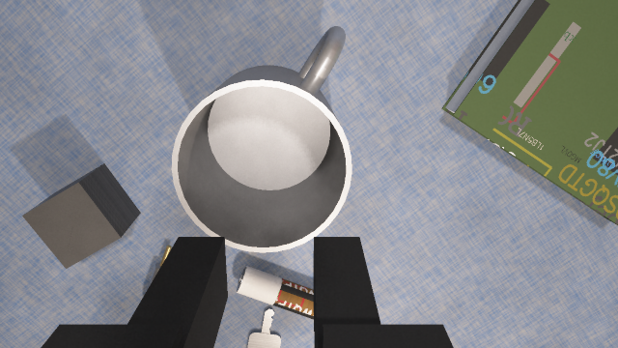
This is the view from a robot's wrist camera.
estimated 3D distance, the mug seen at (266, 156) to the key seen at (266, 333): 14.7 centimeters
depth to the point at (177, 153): 23.8 centimeters
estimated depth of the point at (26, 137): 33.1 centimeters
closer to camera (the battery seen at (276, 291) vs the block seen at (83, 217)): The block
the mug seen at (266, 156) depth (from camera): 33.8 centimeters
